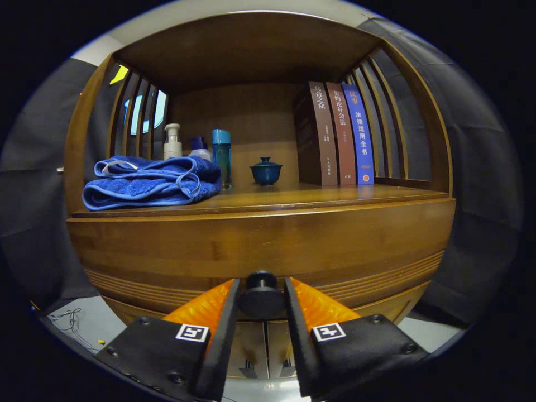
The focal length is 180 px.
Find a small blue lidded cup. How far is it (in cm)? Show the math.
Pixel: (266, 171)
Opposite edges: (254, 164), (278, 180)
Size in the image = √((278 − 254)² + (180 − 164)²) = 29 px
Physical size ≈ 6.4 cm
Distance = focal length × physical size ÷ size in the image = 180 × 6.4 ÷ 29 = 39.7 cm
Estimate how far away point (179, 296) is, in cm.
14.8
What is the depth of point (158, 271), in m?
0.144
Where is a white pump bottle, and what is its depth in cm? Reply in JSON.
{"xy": [172, 142], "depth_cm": 35.2}
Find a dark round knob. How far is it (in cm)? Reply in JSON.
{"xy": [261, 296], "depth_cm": 11.7}
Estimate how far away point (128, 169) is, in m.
0.187
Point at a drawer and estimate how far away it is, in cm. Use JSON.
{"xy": [258, 251], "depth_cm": 14.5}
